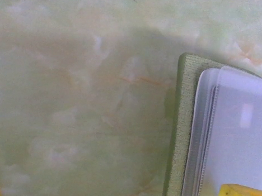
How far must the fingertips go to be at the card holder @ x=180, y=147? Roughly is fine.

About 4 cm.

